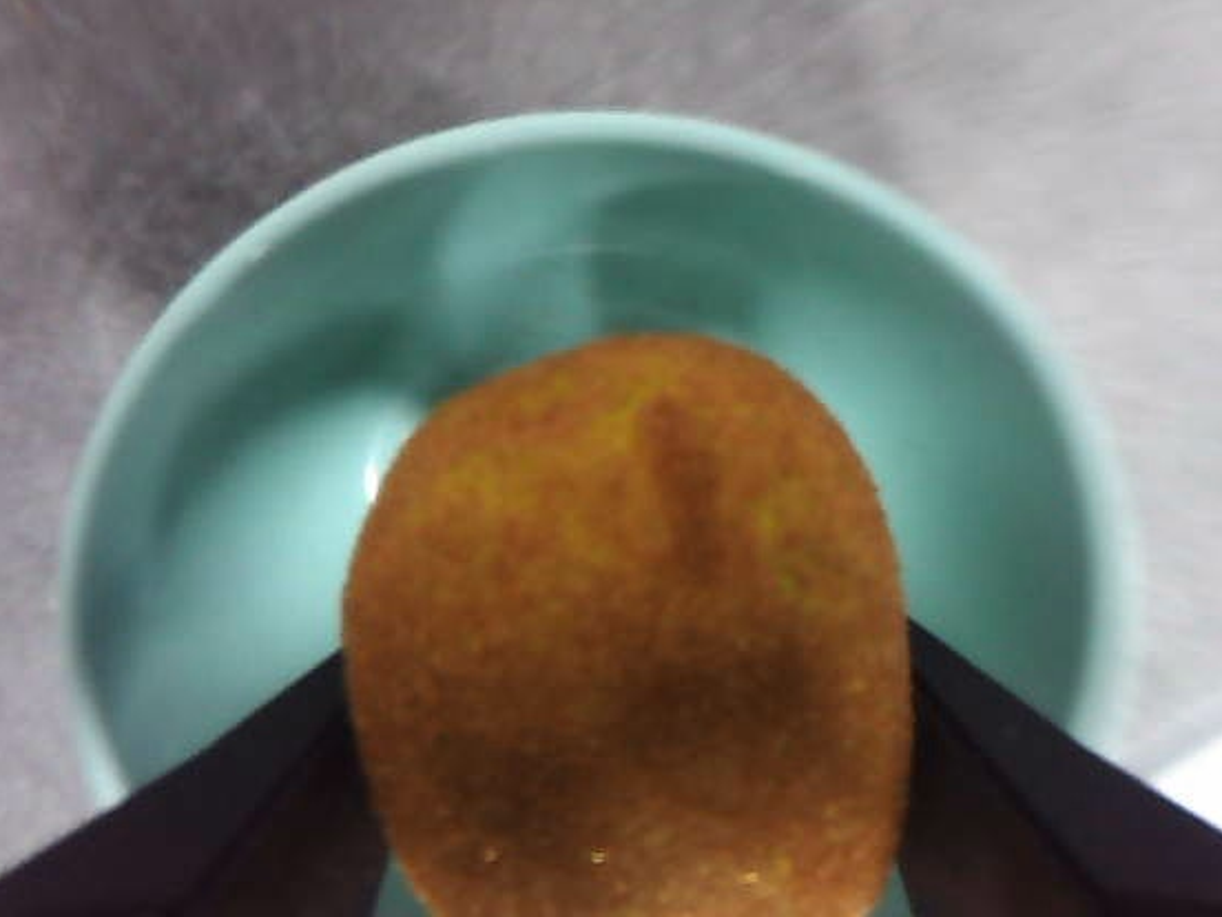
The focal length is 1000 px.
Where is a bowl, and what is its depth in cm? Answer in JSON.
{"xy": [485, 246], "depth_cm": 13.4}
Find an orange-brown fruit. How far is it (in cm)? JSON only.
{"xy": [629, 627], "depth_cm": 8.0}
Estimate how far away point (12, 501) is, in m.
0.17
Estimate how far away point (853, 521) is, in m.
0.09
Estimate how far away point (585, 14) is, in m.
0.15
